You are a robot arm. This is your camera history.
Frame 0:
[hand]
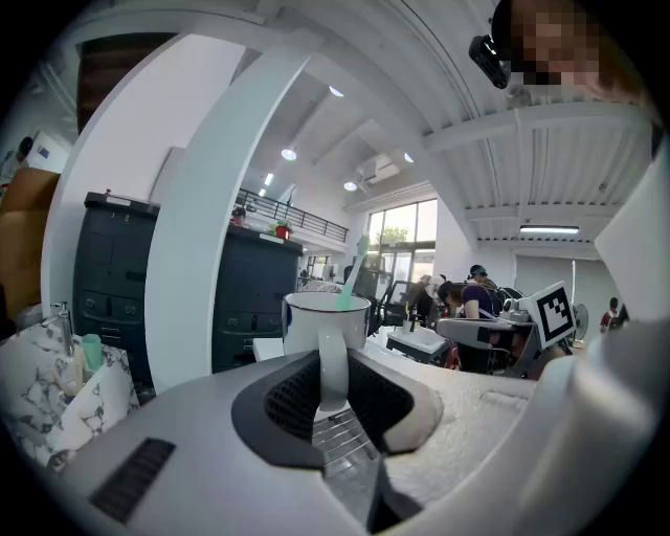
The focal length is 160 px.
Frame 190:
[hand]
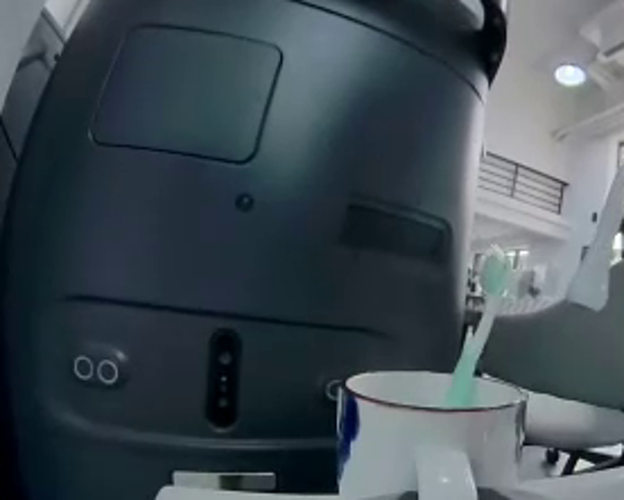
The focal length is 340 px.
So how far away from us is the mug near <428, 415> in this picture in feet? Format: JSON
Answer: {"value_ft": 0.3}
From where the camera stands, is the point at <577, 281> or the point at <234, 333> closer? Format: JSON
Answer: {"value": "point at <577, 281>"}
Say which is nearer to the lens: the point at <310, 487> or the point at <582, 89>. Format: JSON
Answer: {"value": "point at <310, 487>"}
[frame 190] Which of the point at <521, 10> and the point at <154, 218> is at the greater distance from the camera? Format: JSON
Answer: {"value": "point at <521, 10>"}
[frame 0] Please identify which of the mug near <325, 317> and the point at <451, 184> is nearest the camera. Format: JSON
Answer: {"value": "mug near <325, 317>"}
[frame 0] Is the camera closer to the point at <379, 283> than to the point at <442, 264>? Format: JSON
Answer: {"value": true}
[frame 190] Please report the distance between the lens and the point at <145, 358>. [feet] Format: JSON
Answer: {"value_ft": 1.0}
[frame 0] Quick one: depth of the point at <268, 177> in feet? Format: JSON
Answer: {"value_ft": 16.8}
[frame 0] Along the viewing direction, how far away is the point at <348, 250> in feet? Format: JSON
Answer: {"value_ft": 24.4}
